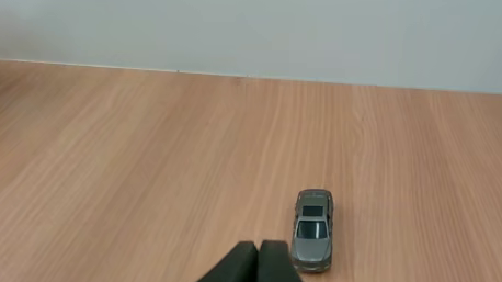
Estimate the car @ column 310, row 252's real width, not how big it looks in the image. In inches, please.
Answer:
1.0 in.
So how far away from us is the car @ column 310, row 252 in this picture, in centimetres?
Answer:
26.6 cm.
